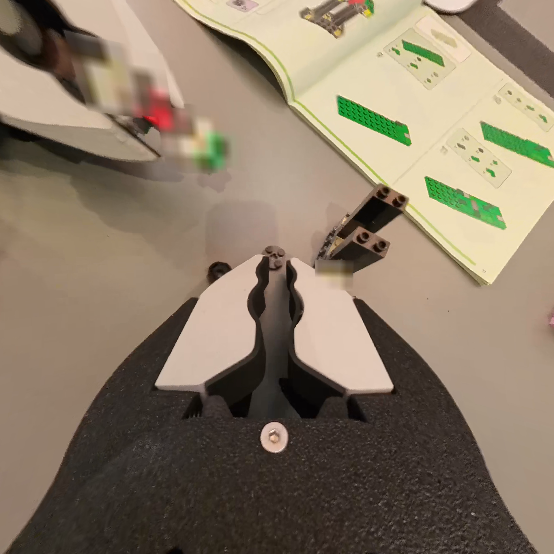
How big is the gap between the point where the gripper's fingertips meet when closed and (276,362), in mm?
63

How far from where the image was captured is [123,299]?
5.68 inches

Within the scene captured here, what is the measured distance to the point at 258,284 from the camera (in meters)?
0.101

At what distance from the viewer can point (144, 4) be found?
19.1 cm

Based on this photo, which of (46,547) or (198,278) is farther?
(198,278)

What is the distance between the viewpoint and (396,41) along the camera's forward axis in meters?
0.205

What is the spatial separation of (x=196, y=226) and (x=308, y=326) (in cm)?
11.3

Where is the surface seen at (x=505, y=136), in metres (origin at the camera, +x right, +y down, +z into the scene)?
(0.191, -0.117, 0.194)

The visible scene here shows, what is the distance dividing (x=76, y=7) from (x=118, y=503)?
15.7cm

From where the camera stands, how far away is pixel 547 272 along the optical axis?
0.174 m

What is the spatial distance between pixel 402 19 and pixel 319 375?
314 mm

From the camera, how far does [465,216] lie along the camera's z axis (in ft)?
0.575

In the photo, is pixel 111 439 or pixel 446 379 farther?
pixel 446 379

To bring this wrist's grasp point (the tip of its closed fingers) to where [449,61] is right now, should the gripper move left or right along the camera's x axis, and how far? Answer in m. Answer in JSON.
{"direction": "right", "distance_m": 0.153}

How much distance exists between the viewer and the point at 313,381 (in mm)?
68

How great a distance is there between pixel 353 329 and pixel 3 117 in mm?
160

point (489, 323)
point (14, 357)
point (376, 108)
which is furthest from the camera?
point (376, 108)

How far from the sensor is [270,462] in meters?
0.046

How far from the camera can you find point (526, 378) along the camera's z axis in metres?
0.156

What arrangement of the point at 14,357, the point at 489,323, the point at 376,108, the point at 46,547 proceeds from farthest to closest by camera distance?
the point at 376,108 → the point at 489,323 → the point at 14,357 → the point at 46,547

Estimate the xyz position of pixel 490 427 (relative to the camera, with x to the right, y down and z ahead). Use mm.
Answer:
(135, 95, 148)

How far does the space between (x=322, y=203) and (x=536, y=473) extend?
0.218 metres

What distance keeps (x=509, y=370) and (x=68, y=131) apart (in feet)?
0.923

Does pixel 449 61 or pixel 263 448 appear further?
pixel 449 61

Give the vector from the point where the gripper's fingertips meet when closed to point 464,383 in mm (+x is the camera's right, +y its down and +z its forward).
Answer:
(122, 79, 9)

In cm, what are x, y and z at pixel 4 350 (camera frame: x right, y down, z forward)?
(-15.5, 4.2, 13.3)

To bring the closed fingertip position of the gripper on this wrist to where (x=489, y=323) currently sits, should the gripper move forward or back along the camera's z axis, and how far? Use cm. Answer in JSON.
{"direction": "forward", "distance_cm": 1.9}
